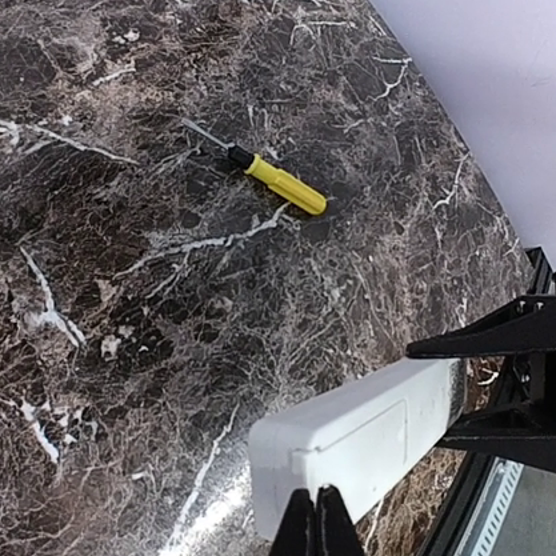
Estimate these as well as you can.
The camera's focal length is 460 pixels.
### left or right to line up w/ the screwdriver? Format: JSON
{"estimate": "left"}

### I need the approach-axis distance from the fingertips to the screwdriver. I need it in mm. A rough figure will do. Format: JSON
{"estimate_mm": 309}

